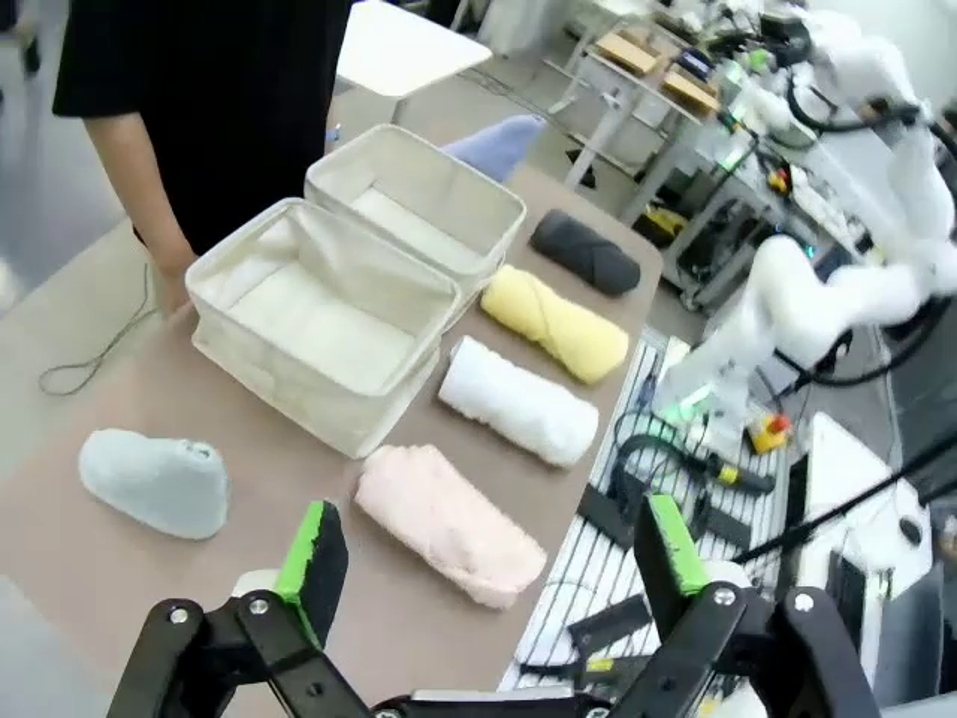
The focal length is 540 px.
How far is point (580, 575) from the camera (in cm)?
80.6
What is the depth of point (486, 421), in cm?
69.9
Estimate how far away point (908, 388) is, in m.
2.719
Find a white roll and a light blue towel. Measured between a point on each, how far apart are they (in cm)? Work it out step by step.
White roll: pixel (527, 407), depth ≈ 67.5 cm
Light blue towel: pixel (497, 148), depth ≈ 91.3 cm
Offset in the image plane ≈ 43.9 cm
Depth offset = 91.3 - 67.5 = 23.8 cm
Straight-line distance = √(offset in the image plane² + depth offset²) = √(43.9² + 23.8²) = 49.9 cm
